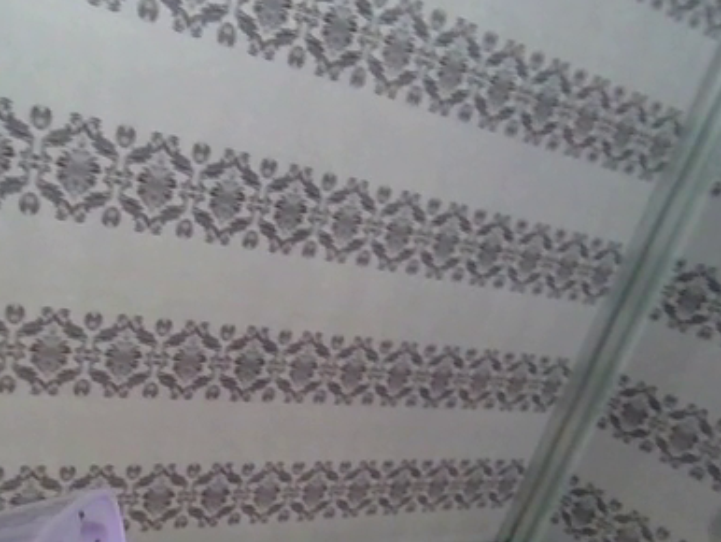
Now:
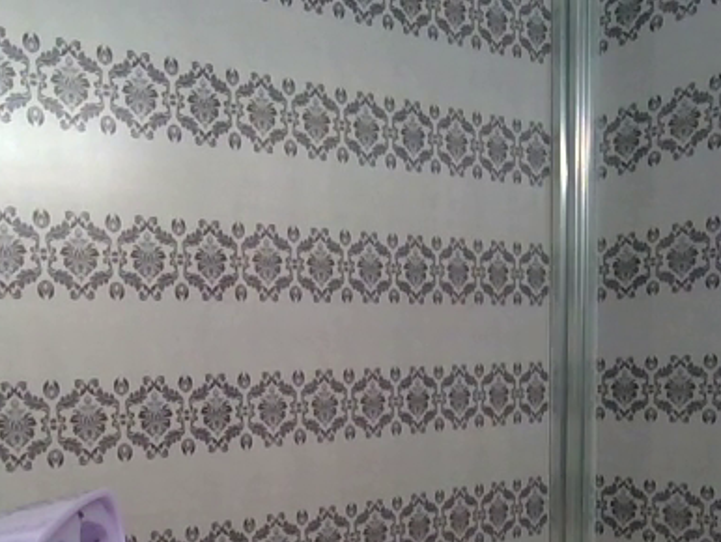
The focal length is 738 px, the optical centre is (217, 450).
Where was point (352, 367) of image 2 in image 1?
[440, 197]
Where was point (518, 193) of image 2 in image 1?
[685, 40]
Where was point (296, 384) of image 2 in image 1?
[379, 200]
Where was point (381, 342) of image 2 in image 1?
[479, 178]
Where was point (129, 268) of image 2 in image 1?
[248, 9]
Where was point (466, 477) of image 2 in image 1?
[500, 344]
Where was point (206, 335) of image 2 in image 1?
[306, 118]
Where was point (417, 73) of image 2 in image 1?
out of view
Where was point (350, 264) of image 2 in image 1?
[482, 76]
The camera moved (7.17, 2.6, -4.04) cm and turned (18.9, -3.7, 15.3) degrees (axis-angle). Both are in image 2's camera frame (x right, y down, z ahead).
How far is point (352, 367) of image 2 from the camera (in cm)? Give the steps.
Same point in image 1: (440, 197)
Lens distortion: small
Without the rotation = (440, 197) rotated by (-18.9, 3.7, -15.3) degrees = (436, 392)
Disparity in x = 436 − 352 = 84 px
Pixels from centre = 436 − 217 = 219 px
Depth = (focal length × move right − pixels from centre × move ahead) / disparity = (738 × 7.17 − 219 × (-4.04)) / 84 = (5291.46 − (-884.76)) / 84 = 6176.22 / 84 = 73.5 cm
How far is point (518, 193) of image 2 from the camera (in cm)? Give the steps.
Same point in image 1: (685, 40)
Lens distortion: too large to triangulate
Depth ≈ 82.1 cm
